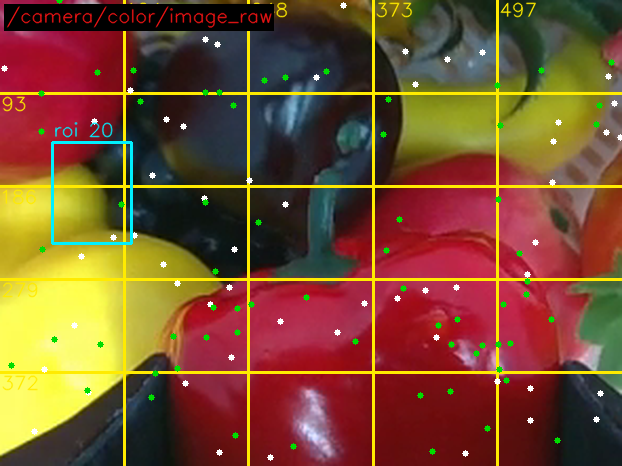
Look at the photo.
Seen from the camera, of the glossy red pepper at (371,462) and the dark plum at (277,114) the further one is the dark plum.
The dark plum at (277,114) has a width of 2.5 inches.
